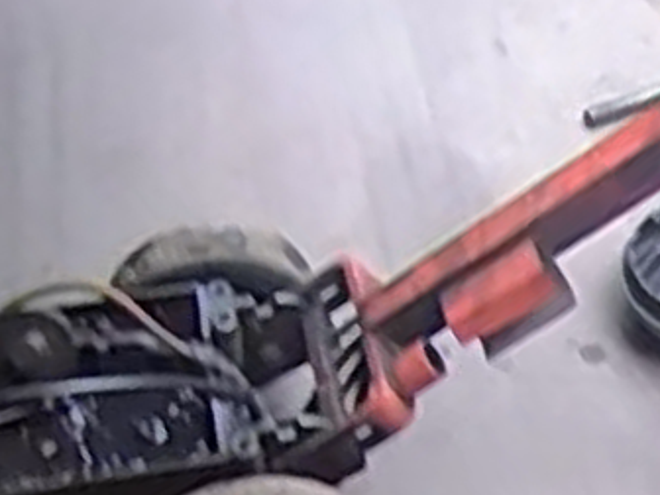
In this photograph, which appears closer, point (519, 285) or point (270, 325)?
point (519, 285)

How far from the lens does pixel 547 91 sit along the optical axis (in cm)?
153.4

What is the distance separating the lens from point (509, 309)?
100.8 centimetres

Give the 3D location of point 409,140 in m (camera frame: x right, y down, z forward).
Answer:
(0.085, -0.114, 1.517)

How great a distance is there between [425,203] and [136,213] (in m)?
0.30

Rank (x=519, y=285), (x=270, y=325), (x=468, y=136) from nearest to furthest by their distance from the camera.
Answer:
(x=519, y=285), (x=270, y=325), (x=468, y=136)

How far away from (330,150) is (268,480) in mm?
574

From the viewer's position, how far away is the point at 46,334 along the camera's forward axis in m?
1.06

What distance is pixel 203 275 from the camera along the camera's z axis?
1148 millimetres

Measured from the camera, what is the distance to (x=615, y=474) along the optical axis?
119.4 cm

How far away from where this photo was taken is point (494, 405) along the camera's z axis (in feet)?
4.08

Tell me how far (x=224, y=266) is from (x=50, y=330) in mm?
151

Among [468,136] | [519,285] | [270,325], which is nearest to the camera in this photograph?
[519,285]

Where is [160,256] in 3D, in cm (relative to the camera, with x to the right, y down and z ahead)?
(-13.4, 0.7, 116.0)

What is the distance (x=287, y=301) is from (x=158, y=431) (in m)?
0.15

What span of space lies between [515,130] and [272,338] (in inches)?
18.86

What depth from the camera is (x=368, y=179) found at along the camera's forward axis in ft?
4.92

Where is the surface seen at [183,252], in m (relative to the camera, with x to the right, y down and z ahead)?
(-0.116, 0.004, 1.160)

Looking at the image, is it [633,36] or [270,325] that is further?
[633,36]

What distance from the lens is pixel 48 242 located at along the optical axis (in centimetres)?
148.8

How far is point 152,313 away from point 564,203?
0.34 metres

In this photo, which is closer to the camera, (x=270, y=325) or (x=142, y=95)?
(x=270, y=325)

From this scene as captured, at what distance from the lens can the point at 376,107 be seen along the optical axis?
5.067 ft
